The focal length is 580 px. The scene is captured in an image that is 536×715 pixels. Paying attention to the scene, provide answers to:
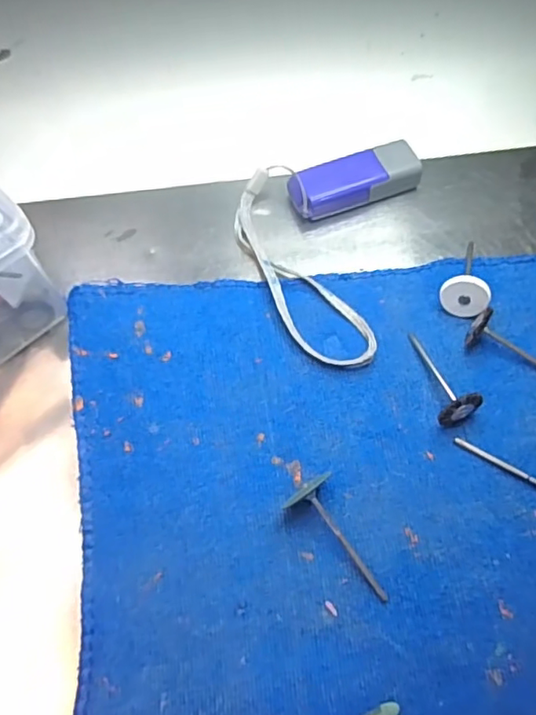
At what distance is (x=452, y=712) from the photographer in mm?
183

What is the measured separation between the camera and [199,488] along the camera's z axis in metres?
0.218

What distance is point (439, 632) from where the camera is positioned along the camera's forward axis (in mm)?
192

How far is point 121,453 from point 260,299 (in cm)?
8.5

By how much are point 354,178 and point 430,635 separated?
18.9 cm

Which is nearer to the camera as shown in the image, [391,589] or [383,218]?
[391,589]

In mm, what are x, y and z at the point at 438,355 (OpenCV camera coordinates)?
(71, -1, 234)

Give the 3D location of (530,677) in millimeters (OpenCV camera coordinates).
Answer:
(86, 105, 185)

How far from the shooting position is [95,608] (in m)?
0.200

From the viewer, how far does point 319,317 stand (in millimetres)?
245

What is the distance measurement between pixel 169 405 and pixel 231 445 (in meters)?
0.030

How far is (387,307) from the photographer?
0.805 ft

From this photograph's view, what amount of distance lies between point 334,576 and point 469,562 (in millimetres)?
48

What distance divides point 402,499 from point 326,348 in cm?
6.8

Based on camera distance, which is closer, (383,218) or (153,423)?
(153,423)

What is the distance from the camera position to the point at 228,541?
0.209 meters

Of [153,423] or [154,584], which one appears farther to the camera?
[153,423]

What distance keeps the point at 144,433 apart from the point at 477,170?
0.203 m

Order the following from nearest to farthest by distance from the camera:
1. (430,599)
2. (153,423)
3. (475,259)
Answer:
(430,599)
(153,423)
(475,259)

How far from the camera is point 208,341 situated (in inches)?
9.52

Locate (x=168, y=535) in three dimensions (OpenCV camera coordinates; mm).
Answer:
(-35, 64, 211)

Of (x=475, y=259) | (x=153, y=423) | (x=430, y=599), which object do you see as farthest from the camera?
(x=475, y=259)

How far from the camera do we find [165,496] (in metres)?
0.217
